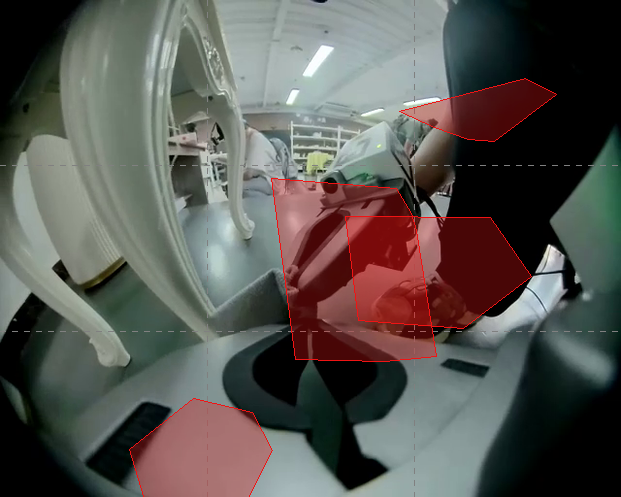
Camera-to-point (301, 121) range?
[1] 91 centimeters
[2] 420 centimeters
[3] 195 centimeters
2
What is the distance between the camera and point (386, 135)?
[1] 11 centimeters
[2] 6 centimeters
1
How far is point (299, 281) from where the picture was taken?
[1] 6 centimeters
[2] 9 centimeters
2
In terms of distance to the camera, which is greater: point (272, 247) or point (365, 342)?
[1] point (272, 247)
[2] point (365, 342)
1
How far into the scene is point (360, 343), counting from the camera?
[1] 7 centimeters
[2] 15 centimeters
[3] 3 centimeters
1
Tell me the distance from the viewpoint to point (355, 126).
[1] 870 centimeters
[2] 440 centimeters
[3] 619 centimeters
2
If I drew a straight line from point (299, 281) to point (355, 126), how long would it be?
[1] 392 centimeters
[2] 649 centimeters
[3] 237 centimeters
2
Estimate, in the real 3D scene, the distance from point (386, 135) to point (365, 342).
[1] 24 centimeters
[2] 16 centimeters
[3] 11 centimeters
2
